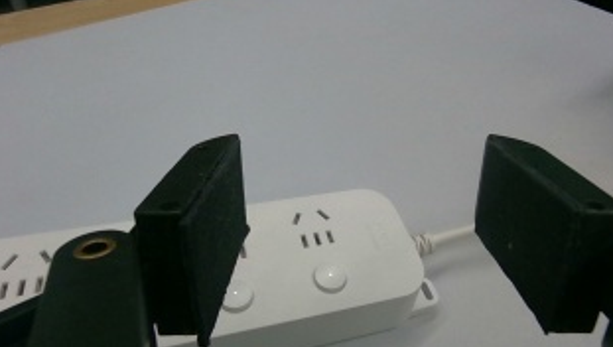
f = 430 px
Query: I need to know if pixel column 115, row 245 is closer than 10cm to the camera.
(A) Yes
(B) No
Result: (A) Yes
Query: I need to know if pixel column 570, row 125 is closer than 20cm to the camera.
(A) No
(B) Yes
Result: (A) No
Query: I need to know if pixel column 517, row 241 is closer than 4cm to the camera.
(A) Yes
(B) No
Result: (B) No
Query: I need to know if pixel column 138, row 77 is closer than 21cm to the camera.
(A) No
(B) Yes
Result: (A) No
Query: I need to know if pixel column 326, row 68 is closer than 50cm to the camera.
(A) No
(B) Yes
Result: (B) Yes
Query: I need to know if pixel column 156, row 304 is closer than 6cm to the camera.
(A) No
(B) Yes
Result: (A) No
